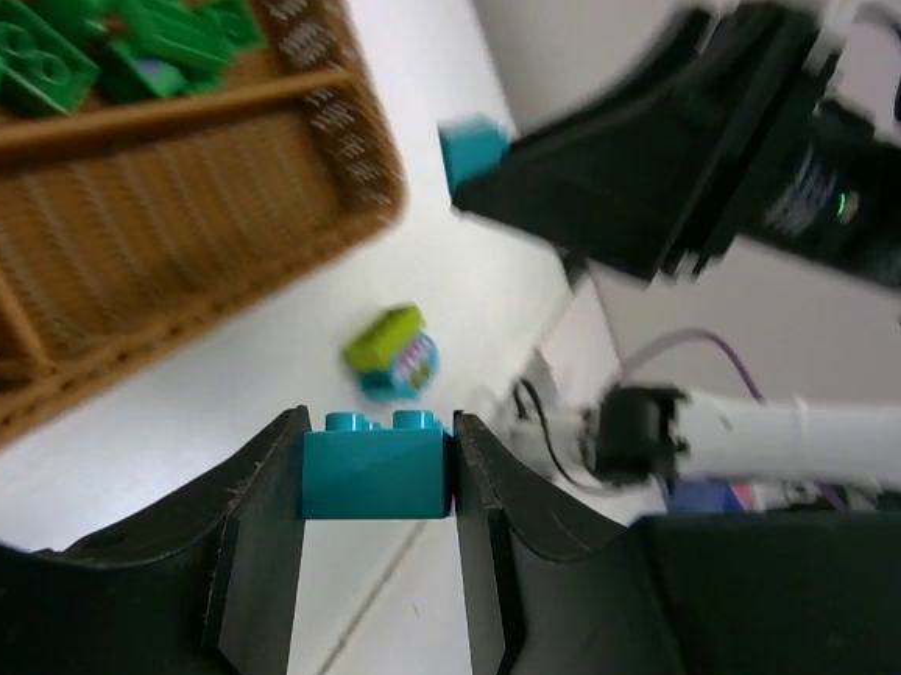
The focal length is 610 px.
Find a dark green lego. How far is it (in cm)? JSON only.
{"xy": [50, 75], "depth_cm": 28.2}
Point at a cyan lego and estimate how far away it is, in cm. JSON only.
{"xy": [365, 471], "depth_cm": 13.2}
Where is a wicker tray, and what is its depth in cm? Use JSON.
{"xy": [81, 242], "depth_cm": 30.5}
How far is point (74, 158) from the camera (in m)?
0.304
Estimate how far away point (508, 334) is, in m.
0.649
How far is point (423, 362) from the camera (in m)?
0.475
